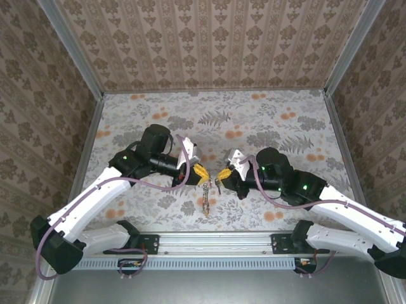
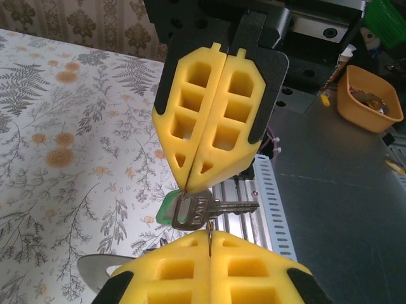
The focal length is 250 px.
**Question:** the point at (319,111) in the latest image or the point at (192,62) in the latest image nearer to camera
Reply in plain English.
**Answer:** The point at (192,62) in the latest image, by the look of it.

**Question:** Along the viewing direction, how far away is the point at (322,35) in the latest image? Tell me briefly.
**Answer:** Looks like 11.5 cm.

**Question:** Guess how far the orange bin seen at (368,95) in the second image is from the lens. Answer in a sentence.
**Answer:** I'd estimate 79.0 cm.

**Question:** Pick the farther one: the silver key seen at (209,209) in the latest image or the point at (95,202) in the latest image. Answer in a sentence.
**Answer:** That would be the point at (95,202) in the latest image.

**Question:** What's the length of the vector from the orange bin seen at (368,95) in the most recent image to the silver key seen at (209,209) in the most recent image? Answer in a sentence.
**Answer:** That's roughly 87.4 cm.

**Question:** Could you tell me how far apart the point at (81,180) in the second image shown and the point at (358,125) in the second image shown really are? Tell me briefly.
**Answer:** Estimated: 70.3 cm.

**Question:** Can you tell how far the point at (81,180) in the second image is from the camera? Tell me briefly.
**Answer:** 38.3 cm.

